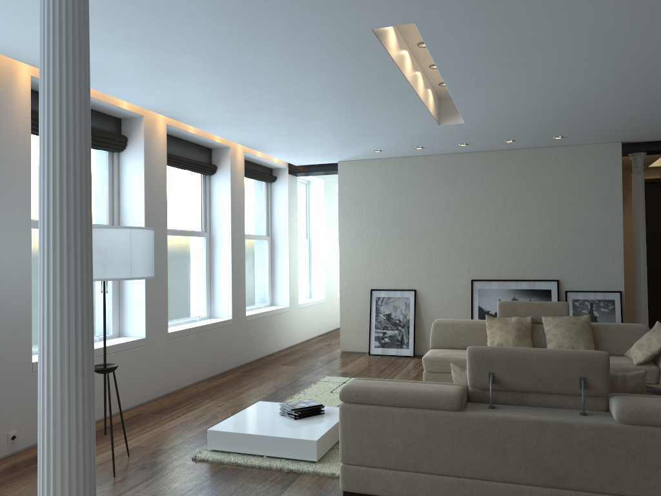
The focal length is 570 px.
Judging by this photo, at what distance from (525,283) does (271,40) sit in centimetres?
553

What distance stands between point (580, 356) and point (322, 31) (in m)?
2.59

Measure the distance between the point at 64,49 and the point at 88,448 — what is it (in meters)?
1.33

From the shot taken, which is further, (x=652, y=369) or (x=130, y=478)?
(x=652, y=369)

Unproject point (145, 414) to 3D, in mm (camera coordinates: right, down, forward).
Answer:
(-1779, 1605, 5505)

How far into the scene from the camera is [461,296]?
8373 mm

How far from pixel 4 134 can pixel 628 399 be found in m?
4.66

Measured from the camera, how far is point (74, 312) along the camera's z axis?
1.88m

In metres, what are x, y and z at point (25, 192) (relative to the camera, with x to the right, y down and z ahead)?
(-2.44, -0.45, 4.59)

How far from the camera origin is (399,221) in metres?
8.69

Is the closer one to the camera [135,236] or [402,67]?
[135,236]

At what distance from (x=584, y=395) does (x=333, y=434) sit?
196 cm

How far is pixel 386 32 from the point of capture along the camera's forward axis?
4162mm

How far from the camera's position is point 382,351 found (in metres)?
8.58

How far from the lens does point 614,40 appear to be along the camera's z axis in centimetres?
403

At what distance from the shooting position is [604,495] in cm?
306

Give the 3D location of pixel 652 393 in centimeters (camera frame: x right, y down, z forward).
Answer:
(262, 118, 465)

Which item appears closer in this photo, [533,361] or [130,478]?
[533,361]

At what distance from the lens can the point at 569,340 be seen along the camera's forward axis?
6213 millimetres

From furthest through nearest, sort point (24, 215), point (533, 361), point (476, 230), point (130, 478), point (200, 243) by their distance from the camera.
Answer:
point (476, 230), point (200, 243), point (24, 215), point (130, 478), point (533, 361)

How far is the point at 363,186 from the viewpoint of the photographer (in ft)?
29.1

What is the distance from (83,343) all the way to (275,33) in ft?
8.64

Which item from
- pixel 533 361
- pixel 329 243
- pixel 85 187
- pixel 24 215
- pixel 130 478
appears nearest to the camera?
pixel 85 187
